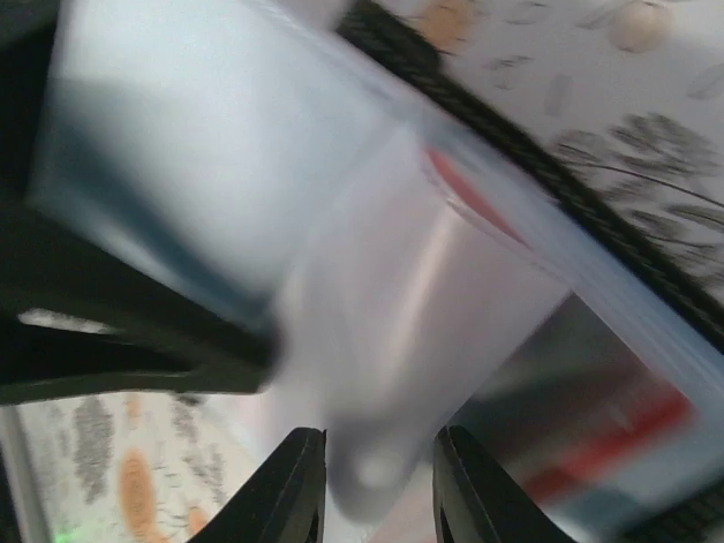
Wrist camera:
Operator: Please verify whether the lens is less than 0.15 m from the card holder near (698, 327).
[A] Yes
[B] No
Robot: [A]
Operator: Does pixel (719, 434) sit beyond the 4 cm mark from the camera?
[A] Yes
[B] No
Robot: [A]
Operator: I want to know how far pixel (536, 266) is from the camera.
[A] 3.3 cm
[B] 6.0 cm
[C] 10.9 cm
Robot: [C]
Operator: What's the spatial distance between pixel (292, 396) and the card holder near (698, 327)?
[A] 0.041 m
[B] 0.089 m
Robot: [B]
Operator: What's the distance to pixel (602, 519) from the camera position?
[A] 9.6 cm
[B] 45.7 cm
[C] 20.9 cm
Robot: [A]
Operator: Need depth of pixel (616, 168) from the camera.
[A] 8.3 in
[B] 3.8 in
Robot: [B]
